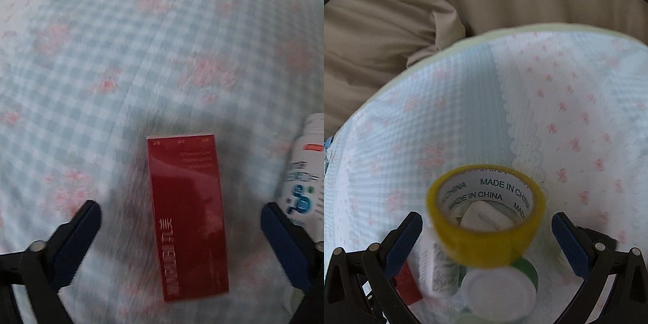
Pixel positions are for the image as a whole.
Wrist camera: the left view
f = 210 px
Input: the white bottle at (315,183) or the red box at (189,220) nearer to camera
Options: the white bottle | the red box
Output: the red box
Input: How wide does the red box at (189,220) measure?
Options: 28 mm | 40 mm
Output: 40 mm
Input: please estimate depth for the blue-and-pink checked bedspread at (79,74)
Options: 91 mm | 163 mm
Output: 163 mm
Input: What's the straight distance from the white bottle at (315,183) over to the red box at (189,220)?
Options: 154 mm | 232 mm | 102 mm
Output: 102 mm
